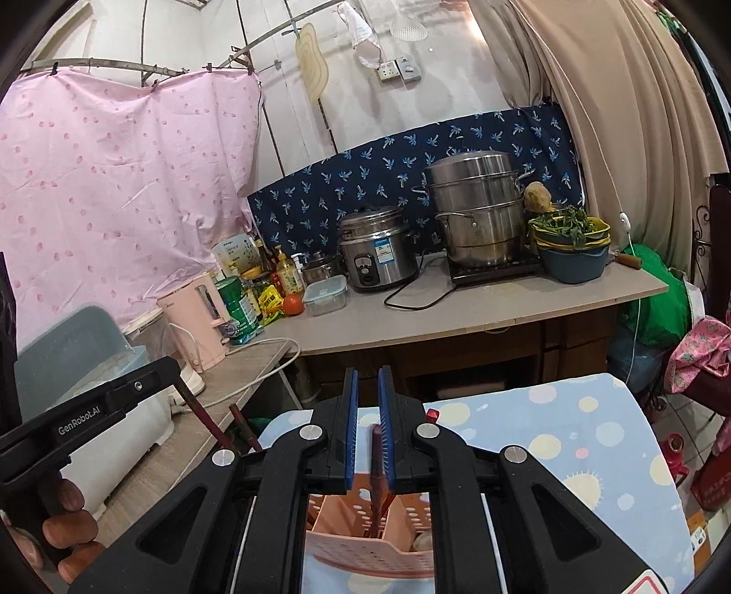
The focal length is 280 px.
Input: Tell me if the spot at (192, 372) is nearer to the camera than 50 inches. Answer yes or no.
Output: Yes.
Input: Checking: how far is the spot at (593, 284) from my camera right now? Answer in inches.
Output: About 22.4 inches.
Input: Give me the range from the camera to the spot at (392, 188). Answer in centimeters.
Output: About 105.8 centimeters.
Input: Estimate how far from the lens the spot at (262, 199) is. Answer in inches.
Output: About 47.1 inches.
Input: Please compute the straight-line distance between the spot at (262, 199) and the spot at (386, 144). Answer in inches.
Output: About 24.4 inches.
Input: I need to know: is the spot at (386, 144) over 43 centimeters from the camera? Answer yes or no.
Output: Yes.
